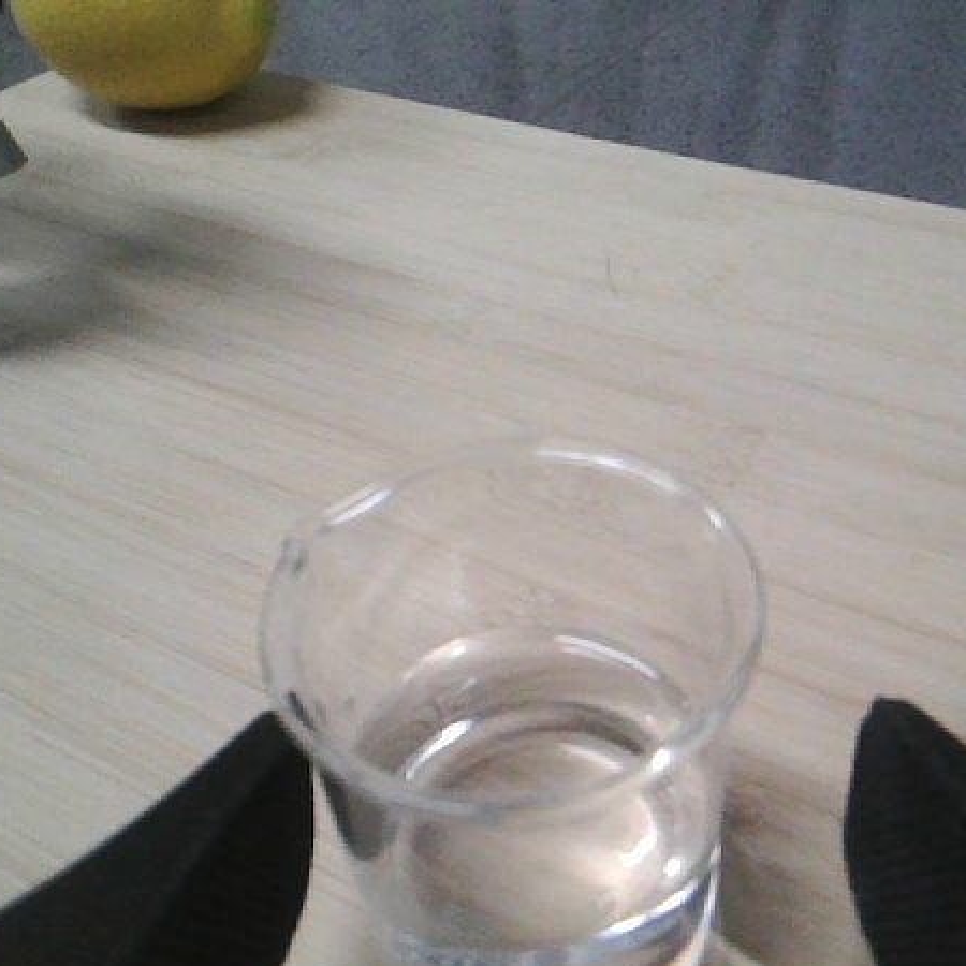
Input: Fingertips: closer than 40 cm to the lemon at (132, 52)? Return a boolean.
Output: true
